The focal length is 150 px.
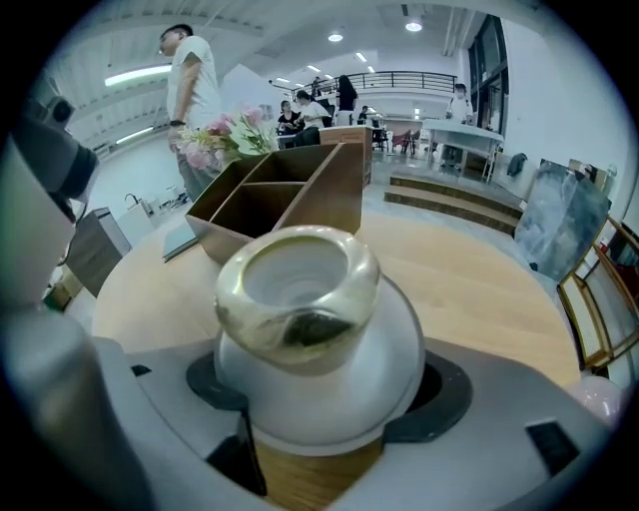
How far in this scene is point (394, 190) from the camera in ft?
4.830

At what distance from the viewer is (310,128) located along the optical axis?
2.010 metres

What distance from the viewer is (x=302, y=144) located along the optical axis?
6.870 ft

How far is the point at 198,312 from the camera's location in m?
0.132

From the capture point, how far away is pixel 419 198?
4.208ft

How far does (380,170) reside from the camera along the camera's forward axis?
1893 millimetres

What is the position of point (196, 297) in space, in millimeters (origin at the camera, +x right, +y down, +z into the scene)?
(-152, 52, 149)

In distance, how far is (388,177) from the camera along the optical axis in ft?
6.158

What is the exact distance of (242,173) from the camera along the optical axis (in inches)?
8.08

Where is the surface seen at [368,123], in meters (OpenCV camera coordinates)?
(0.605, -1.671, 1.498)

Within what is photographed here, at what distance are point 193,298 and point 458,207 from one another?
1.839 m

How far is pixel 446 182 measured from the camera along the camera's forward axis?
1412 mm

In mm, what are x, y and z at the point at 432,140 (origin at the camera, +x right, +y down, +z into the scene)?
(1897, -1954, 1830)
